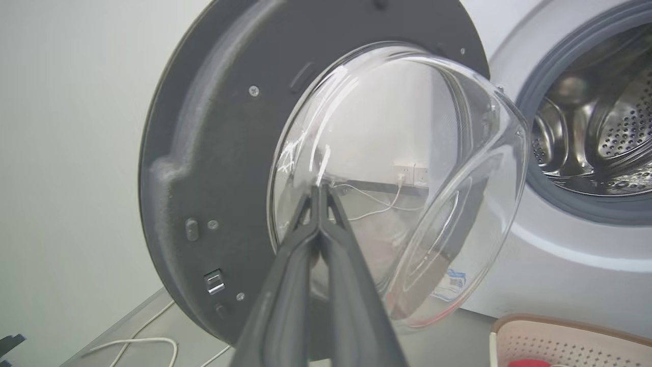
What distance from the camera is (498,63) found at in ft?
1.270

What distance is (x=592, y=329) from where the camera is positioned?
0.401 m

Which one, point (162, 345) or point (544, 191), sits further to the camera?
point (162, 345)

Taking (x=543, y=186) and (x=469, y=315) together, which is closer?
(x=543, y=186)

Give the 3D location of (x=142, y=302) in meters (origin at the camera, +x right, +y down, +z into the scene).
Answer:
(-0.616, 0.431, 0.830)

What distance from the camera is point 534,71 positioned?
0.375m

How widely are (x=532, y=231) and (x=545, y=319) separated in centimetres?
15.9

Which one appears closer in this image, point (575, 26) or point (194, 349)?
point (575, 26)

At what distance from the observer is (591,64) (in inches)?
13.27

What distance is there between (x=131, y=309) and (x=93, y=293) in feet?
0.440

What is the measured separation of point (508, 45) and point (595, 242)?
381 mm

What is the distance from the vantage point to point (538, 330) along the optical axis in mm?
434

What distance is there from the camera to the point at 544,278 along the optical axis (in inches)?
18.49

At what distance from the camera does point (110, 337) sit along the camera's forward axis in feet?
2.506

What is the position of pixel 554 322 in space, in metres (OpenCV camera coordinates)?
(0.418, 0.263, 0.423)

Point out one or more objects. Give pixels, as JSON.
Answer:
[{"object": "washing machine door", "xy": [213, 153]}]

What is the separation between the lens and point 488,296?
1.808 ft

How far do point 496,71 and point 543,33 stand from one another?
7.5cm
